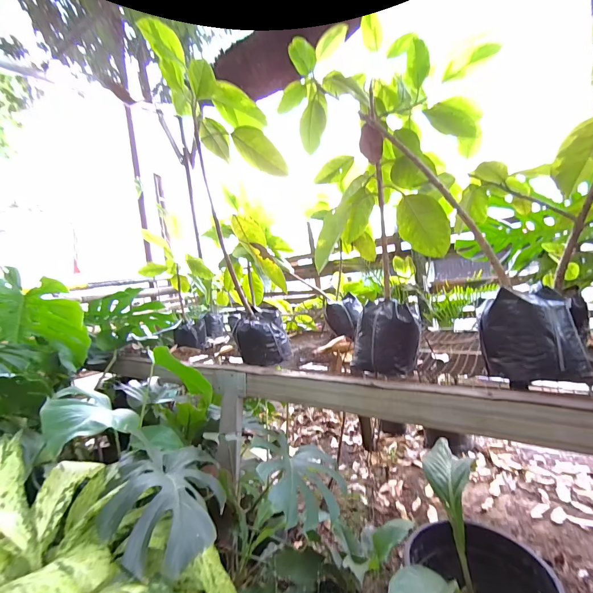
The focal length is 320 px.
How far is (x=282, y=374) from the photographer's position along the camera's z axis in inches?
36.71

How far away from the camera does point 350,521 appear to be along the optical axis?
4.209 ft

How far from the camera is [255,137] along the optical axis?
81.5cm

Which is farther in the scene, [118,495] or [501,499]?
[501,499]

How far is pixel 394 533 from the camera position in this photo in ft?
2.717

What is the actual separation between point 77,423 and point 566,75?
52.09 inches

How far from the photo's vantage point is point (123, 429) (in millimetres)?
710

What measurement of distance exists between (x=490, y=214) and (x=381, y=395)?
1.065 metres

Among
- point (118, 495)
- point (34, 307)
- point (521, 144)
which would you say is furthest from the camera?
point (34, 307)

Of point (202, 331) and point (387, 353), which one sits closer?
point (387, 353)

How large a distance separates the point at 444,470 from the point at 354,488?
1.954 feet

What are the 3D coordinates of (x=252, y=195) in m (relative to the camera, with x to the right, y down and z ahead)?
(-0.249, -0.577, 1.804)

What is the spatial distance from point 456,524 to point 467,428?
1.536 ft

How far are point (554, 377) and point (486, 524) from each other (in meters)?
0.930

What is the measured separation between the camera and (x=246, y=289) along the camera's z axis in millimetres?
1889

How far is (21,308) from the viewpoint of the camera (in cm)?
126.5

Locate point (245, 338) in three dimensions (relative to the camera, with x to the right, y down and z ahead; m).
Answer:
(-0.173, 0.144, 1.072)

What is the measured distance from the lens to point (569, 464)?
1.504 m

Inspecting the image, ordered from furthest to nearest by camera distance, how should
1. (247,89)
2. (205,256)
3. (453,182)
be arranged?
1. (205,256)
2. (247,89)
3. (453,182)

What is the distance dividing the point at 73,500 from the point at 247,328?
599 mm

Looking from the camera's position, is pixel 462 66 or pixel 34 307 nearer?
pixel 462 66

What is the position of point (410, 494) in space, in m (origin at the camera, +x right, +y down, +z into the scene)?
(0.499, 0.867, 1.379)

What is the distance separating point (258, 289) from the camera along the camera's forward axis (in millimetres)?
1910
